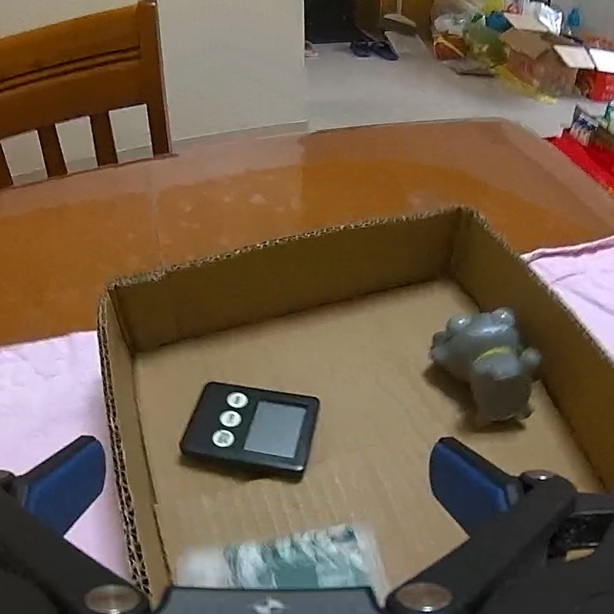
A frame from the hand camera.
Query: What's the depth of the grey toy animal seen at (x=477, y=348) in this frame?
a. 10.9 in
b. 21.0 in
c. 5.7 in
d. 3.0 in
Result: a
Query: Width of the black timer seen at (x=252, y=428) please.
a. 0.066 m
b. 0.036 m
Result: a
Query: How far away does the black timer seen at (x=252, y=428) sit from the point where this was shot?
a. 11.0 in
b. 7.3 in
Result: a
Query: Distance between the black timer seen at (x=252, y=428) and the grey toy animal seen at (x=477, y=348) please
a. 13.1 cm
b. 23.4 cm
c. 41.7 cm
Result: a
